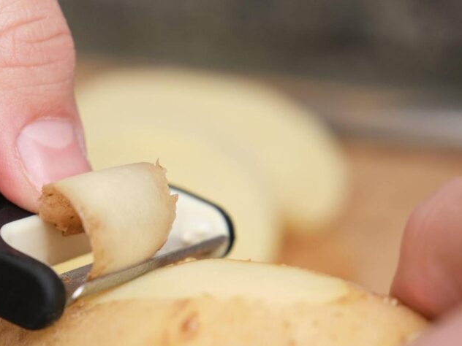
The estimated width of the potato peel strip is 2.0 cm.
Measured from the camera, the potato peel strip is 24.7 cm away.
